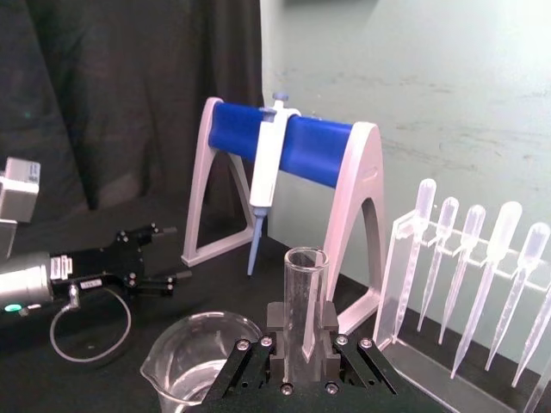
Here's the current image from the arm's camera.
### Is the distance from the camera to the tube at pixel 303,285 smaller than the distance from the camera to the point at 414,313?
Yes.

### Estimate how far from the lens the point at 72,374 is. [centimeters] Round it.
Approximately 39 centimeters.

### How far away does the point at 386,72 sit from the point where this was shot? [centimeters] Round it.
71 centimeters.

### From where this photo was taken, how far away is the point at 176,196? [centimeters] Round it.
About 85 centimeters from the camera.

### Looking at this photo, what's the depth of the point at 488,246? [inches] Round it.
Depth: 12 inches.

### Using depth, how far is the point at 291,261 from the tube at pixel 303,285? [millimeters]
It comes to 11 millimeters.

